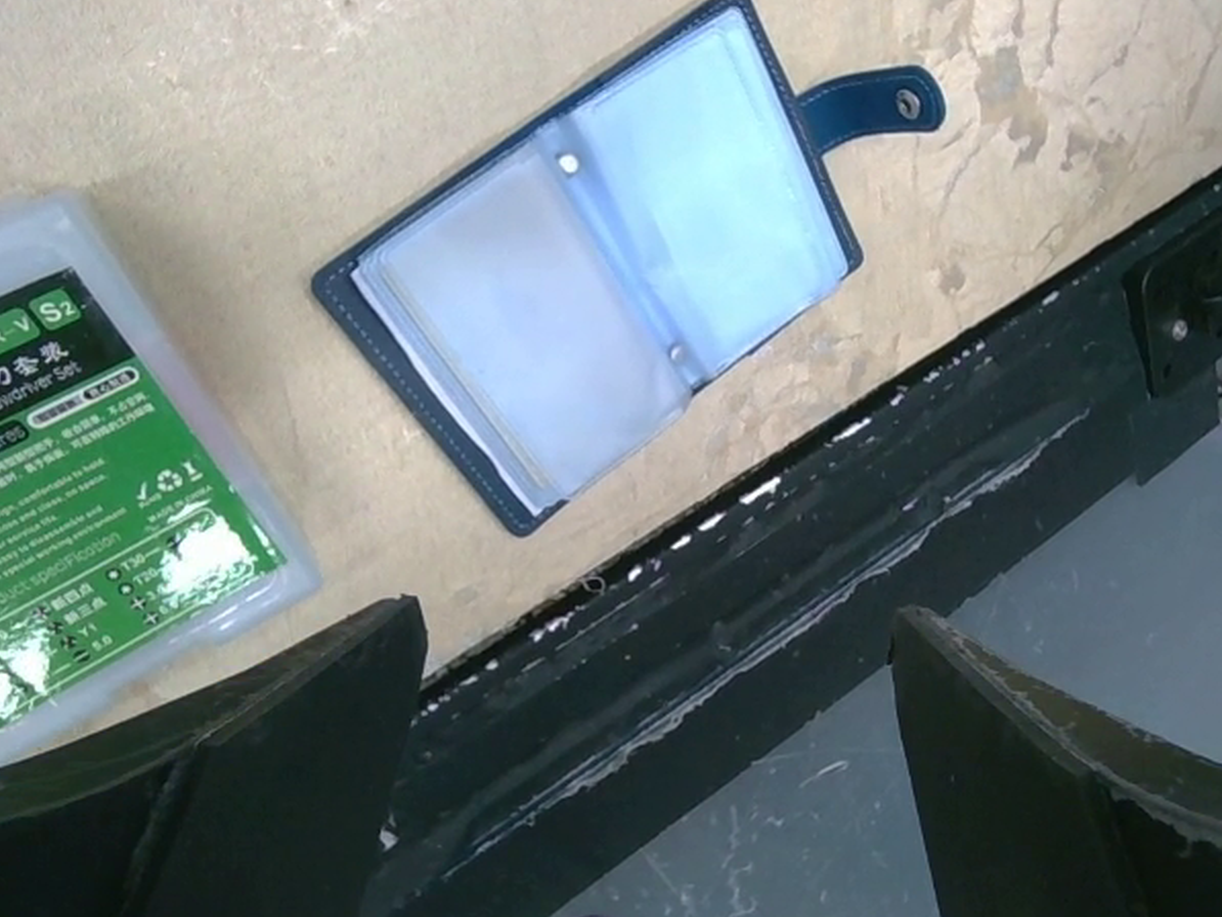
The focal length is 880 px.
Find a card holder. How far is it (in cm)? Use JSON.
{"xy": [570, 285], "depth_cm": 26.0}
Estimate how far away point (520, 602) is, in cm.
30.1
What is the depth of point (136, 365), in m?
0.19
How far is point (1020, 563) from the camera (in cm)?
41.4
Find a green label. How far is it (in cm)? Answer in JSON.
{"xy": [39, 529], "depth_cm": 18.9}
